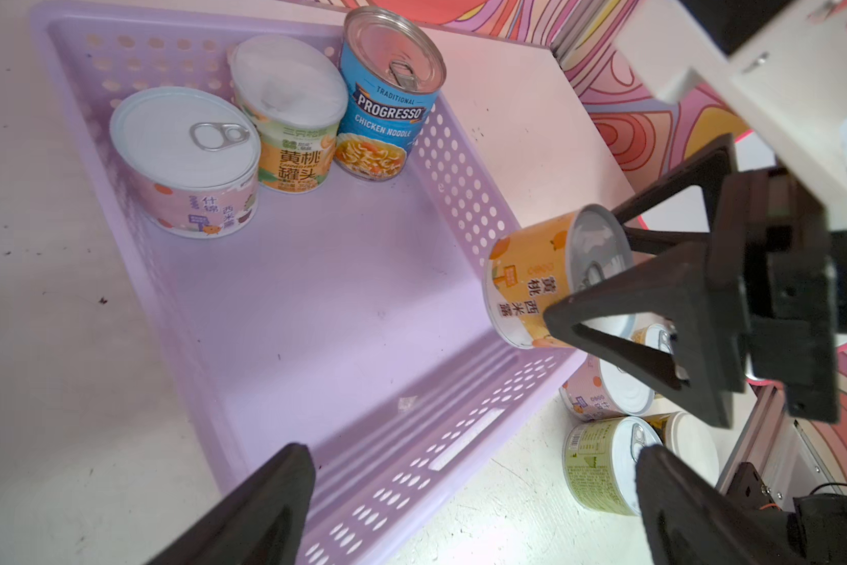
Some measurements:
A grasp on the taller blue can @ [391, 65] requires a jaw opening of about 6.8 cm.
The depth of the taller blue can @ [391, 65] is 27.2 cm.
